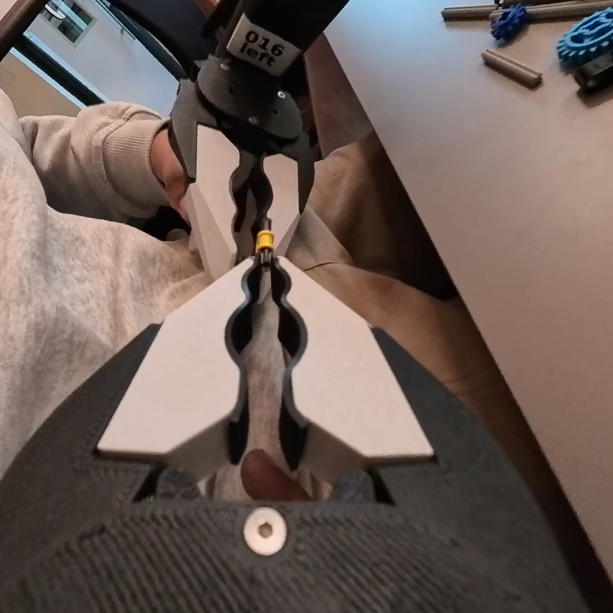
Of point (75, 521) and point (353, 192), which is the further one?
point (353, 192)

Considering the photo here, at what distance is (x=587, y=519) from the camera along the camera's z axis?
3.47 inches

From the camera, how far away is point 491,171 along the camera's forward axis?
0.469ft

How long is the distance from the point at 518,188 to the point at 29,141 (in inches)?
14.47

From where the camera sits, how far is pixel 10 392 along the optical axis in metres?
0.111

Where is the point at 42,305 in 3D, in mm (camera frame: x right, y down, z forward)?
(-108, -1, 131)

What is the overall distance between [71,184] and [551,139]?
0.338 meters

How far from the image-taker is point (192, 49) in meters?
0.902

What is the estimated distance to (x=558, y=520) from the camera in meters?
0.098

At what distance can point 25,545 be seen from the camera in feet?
0.161

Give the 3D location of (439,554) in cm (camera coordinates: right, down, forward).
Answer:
(1.8, 3.3, 5.2)

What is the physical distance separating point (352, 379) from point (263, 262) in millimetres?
73

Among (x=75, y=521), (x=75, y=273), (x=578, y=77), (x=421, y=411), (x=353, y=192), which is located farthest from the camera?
(x=353, y=192)

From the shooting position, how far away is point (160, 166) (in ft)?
0.817

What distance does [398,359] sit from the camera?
0.088 meters

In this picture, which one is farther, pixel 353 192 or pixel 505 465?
pixel 353 192

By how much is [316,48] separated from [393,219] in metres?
0.568
